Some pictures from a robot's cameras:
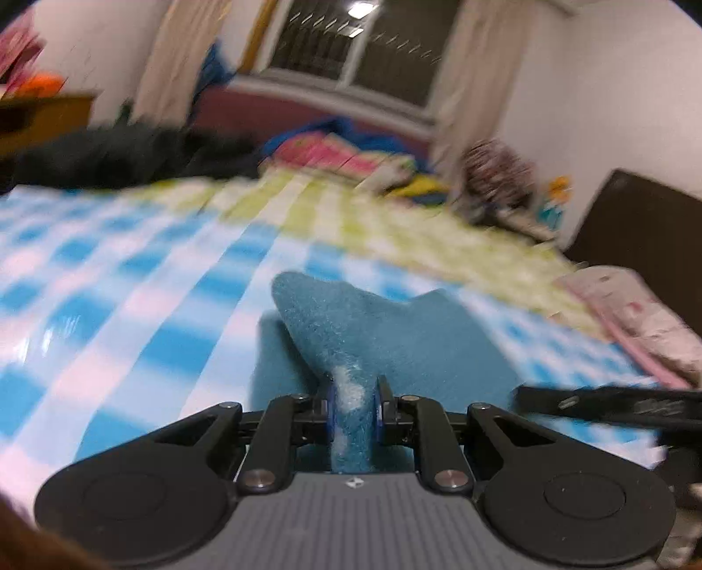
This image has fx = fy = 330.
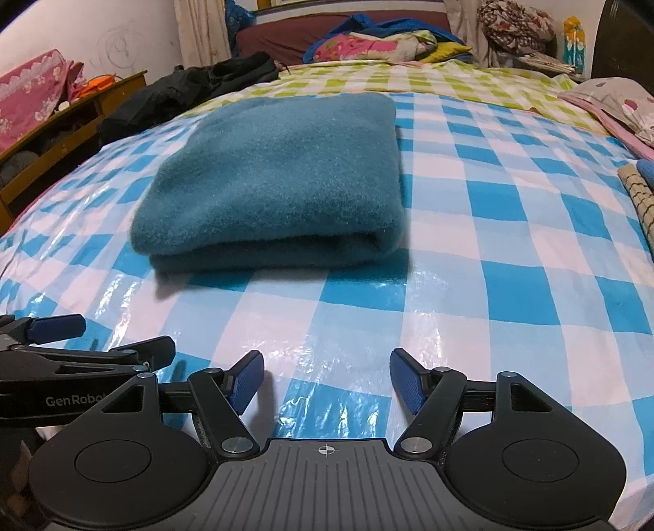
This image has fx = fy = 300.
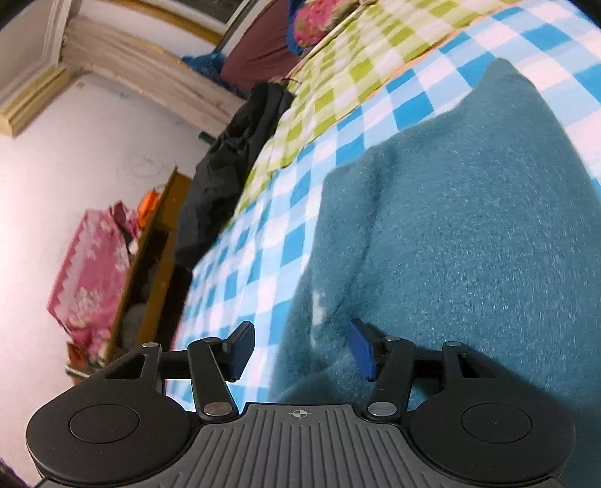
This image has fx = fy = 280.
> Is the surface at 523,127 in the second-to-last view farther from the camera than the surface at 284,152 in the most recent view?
Nope
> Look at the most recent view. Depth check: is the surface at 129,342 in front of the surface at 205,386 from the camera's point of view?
Nope
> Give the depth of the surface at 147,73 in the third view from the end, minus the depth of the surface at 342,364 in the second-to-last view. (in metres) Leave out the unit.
1.28
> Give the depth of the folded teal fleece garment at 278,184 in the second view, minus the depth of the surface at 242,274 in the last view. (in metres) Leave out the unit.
-0.32
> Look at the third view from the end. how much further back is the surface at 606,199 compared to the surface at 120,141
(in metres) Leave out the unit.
0.73
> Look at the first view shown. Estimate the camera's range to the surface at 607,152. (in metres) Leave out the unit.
1.28
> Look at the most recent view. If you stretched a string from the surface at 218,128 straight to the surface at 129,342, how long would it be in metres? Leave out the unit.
1.72
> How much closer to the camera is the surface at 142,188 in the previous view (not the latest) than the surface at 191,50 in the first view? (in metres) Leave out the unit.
1.16
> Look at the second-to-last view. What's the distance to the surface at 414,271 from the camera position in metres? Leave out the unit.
0.21
